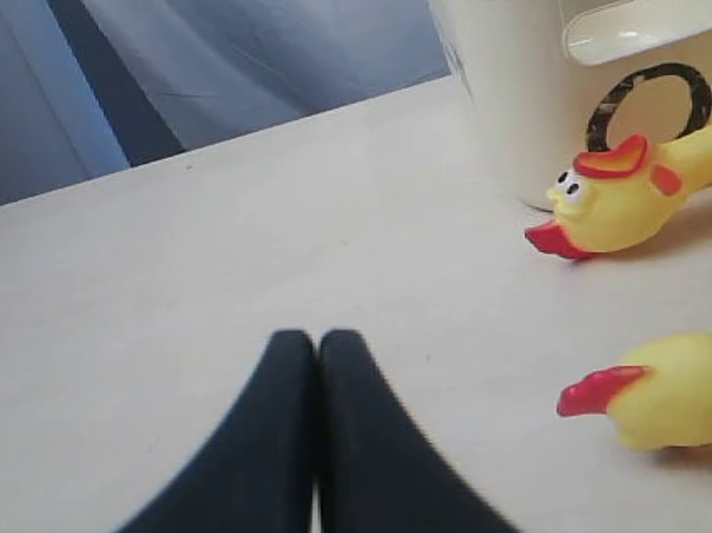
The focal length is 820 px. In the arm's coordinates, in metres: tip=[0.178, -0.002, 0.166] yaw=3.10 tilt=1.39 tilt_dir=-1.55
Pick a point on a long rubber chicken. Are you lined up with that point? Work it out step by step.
Long rubber chicken: at (622, 192)
Where the gripper would land if lowered straight down: below the image
Gap right in the image ≈ 0.106 m
Gap up in the image ≈ 0.249 m
Image right, in the arm's axes = (cos(yaw), sin(yaw)) = (cos(3.10), sin(3.10)) = (-0.999, 0.042)
Image up, in the arm's axes = (-sin(yaw), cos(yaw)) = (-0.042, -0.999)
Move = gap right × image right + gap up × image up = 0.106 × (-0.999, 0.042) + 0.249 × (-0.042, -0.999) = (-0.116, -0.244) m
Goal = tip + move = (0.178, -0.002) + (-0.116, -0.244) = (0.062, -0.246) m
Length of the move = √((-0.116)² + (-0.244)²) = 0.270 m
Lined up (within 0.02 m)? 0.270 ≥ 0.02, so no
